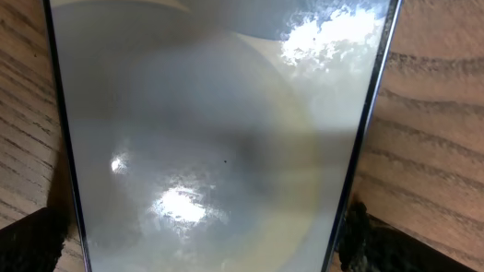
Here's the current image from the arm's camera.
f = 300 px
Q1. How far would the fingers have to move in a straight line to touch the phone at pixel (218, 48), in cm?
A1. Looks like 5.7 cm.

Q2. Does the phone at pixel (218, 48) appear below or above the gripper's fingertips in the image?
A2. The phone at pixel (218, 48) appears above the gripper's fingertips in the image.

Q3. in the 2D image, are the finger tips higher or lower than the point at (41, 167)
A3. The finger tips are lower in the 2D image.

